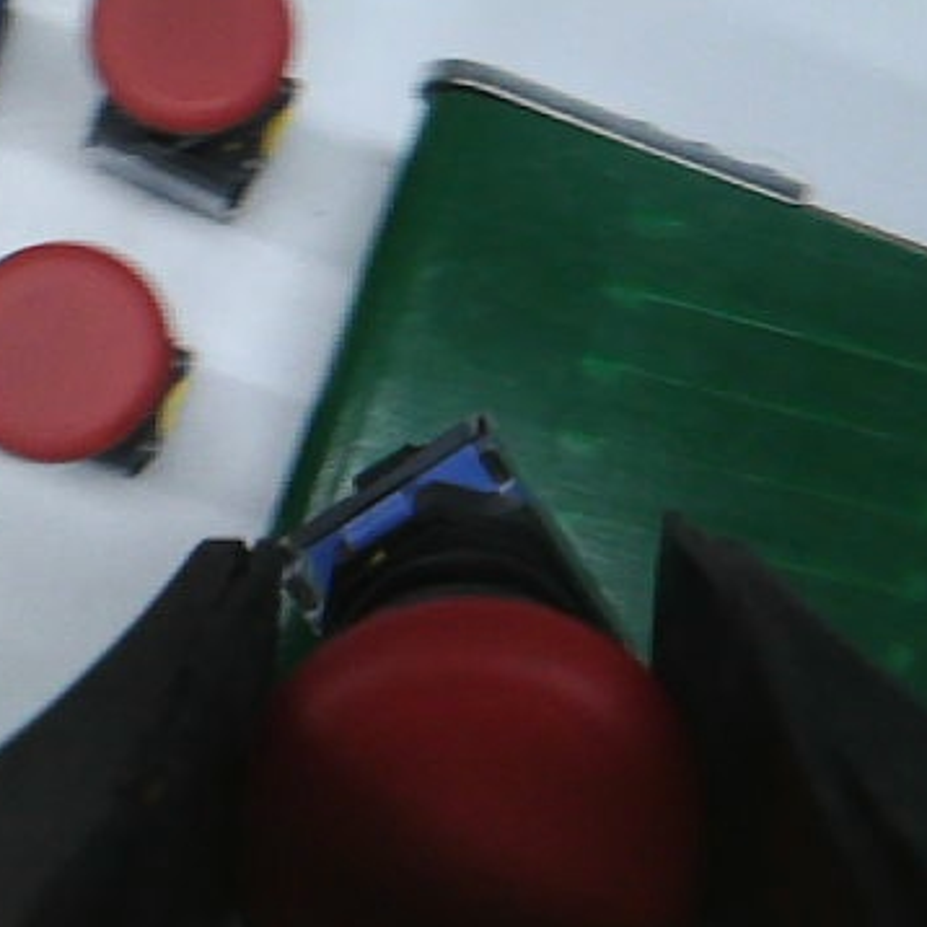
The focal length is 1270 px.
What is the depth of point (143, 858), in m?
0.079
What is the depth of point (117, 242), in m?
0.298
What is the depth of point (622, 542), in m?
0.242
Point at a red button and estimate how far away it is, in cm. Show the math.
Pixel: (190, 22)
Edge pixels: (91, 32), (291, 32)
Apparent span = 291 - 91 = 200 px
Physical span ≈ 3.6 cm
Distance from the camera = focal length · physical span / apparent span = 1270 · 3.6 / 200 = 22.9 cm
